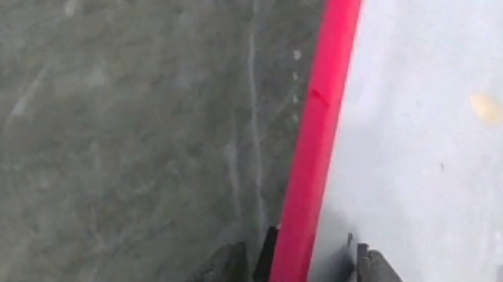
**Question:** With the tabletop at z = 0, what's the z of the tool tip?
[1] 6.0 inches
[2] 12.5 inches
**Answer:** [1] 6.0 inches

